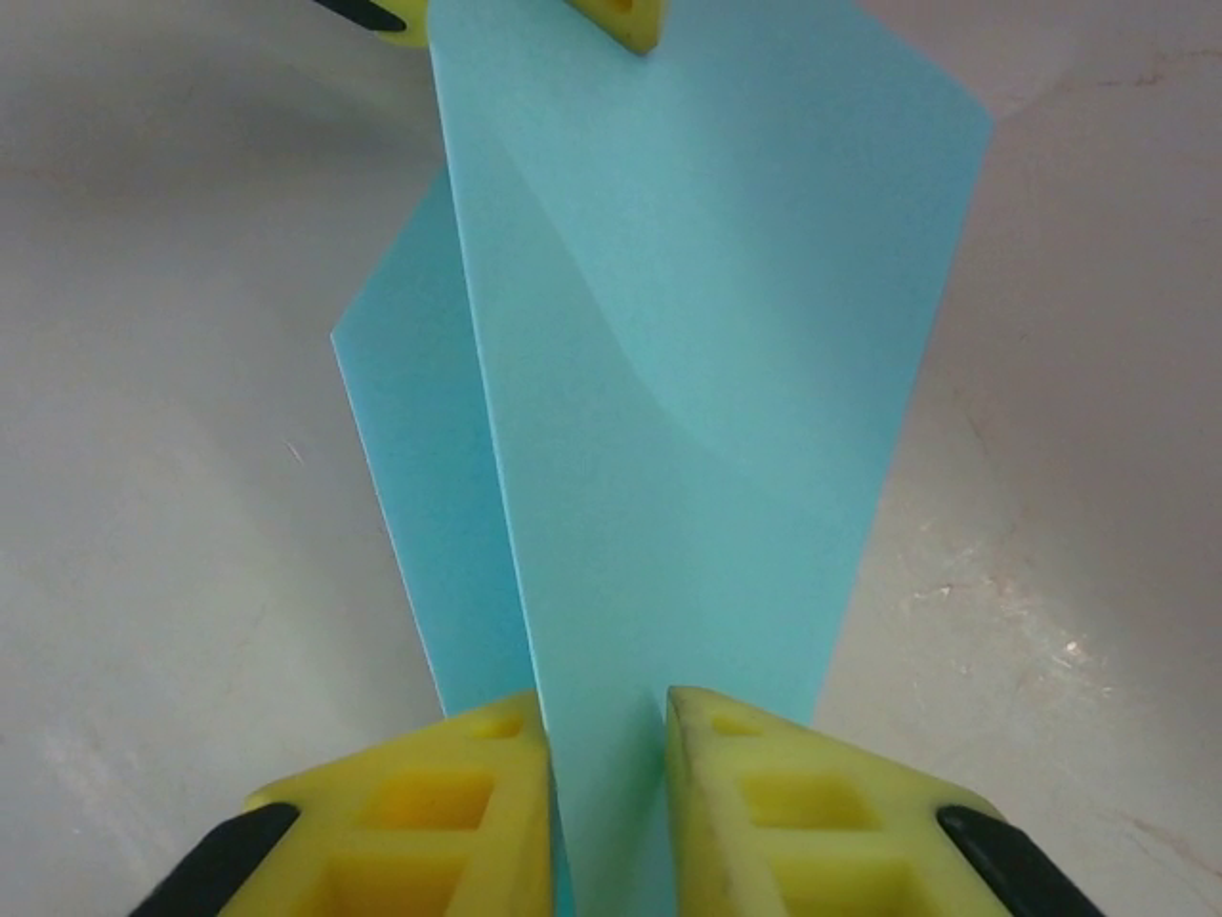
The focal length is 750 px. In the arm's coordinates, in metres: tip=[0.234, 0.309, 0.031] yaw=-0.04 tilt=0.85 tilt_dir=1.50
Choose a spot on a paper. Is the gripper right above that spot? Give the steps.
Paper: pixel (711, 228)
Spot straight below the gripper: (618, 726)
Gap right in the image ≈ 0.018 m
Gap up in the image ≈ 0.092 m
Image right, in the arm's axes = (cos(yaw), sin(yaw)) = (cos(-0.04), sin(-0.04)) = (0.999, -0.040)
Image up, in the arm's axes = (-sin(yaw), cos(yaw)) = (0.040, 0.999)
Move = gap right × image right + gap up × image up = 0.018 × (0.999, -0.040) + 0.092 × (0.040, 0.999) = (0.022, 0.091) m
Target = tip + move = (0.234, 0.309) + (0.022, 0.091) = (0.256, 0.400) m
Distance to move = √(0.022² + 0.091²) = 0.094 m
Lined up (within 0.02 m)? 0.094 ≥ 0.02, so no
